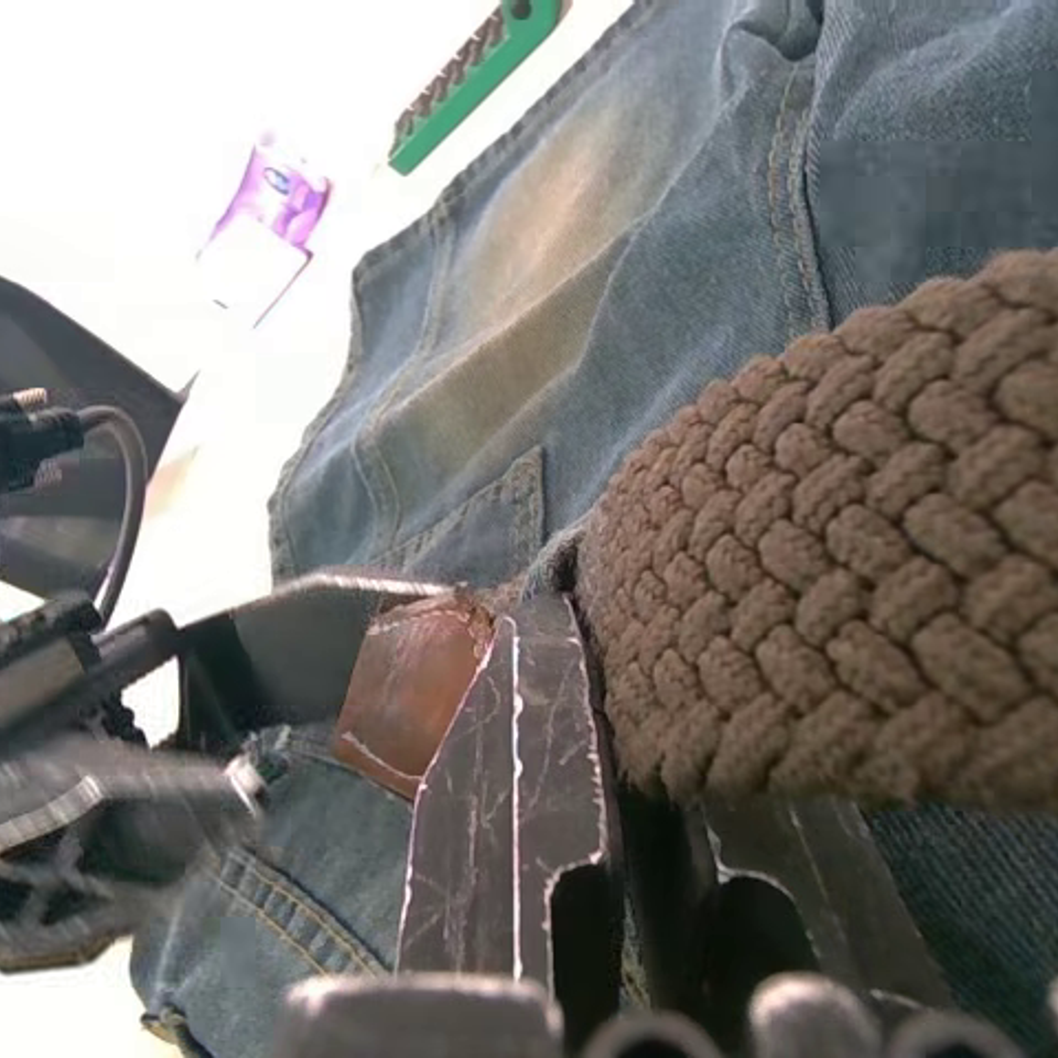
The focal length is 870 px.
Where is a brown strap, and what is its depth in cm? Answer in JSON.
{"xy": [926, 556], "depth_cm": 5.6}
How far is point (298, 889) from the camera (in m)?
0.23
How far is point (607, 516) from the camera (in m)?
0.08
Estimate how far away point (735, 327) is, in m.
0.19
